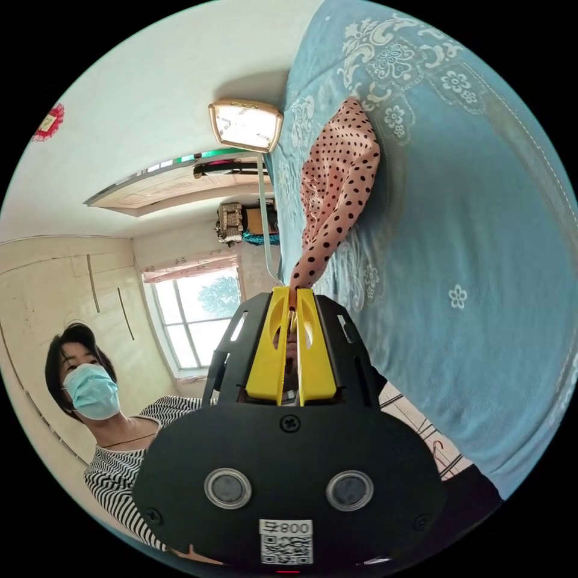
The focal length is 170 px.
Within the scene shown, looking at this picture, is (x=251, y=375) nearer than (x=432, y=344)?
Yes

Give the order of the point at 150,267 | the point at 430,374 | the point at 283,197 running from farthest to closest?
the point at 150,267 > the point at 283,197 > the point at 430,374

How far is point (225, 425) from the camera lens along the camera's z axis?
0.04 meters

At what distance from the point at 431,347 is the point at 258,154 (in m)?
1.47

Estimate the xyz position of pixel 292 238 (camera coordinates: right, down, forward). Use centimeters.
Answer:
(2.5, -28.2, 83.4)

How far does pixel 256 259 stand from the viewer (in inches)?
144.65

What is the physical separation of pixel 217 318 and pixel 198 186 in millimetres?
3175

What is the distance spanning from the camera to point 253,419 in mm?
45

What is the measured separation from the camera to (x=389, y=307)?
239mm

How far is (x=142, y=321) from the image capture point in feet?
10.52

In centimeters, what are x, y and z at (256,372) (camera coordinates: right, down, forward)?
(-1.4, 3.4, 6.7)

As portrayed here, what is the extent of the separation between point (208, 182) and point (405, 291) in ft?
7.42

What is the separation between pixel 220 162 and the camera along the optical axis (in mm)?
1091

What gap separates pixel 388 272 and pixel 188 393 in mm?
5843

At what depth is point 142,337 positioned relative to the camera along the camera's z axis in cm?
311.2

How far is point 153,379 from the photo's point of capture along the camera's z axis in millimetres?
3150

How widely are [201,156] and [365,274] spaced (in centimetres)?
157.4

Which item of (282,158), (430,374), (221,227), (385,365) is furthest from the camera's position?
(221,227)

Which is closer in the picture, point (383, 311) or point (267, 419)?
point (267, 419)

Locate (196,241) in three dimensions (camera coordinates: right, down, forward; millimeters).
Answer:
(-1998, -1143, 3276)

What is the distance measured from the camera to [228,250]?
3469mm

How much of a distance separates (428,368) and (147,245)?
459.4cm

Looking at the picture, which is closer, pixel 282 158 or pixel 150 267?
pixel 282 158
